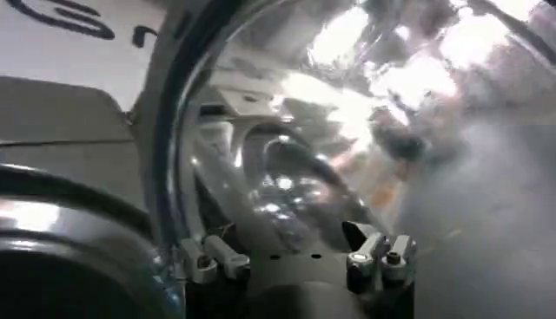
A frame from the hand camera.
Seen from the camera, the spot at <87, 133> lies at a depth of 437 millimeters.
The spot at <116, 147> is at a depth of 456 millimeters.
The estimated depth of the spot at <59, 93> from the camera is 452 millimeters.
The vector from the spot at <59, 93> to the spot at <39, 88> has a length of 24 millimeters.
